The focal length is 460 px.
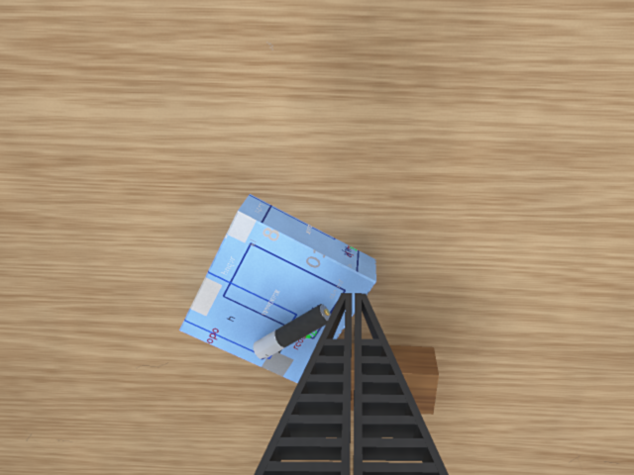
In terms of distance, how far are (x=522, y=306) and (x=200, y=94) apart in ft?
0.669

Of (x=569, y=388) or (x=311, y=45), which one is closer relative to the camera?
(x=311, y=45)

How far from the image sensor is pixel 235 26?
0.676ft

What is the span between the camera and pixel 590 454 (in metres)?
0.294

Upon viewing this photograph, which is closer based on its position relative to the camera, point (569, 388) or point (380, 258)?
point (380, 258)

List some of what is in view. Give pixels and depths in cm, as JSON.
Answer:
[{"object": "battery", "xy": [291, 332], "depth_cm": 23.2}, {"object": "box", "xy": [273, 285], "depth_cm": 23.3}]

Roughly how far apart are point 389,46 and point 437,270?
11.8 cm

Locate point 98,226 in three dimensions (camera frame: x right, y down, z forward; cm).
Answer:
(-11.8, -0.6, 25.8)

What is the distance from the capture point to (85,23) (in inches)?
8.41

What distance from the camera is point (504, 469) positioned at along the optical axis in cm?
30.7

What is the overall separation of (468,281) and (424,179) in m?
0.065

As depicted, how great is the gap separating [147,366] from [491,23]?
27.5 cm

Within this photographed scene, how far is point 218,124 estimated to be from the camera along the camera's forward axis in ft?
0.742

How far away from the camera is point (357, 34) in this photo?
7.92 inches

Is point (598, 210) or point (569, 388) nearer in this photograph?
point (598, 210)

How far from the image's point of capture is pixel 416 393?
254 mm

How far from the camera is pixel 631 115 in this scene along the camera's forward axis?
0.659 feet

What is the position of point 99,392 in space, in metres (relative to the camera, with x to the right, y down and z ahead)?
(-0.142, 0.102, 0.313)
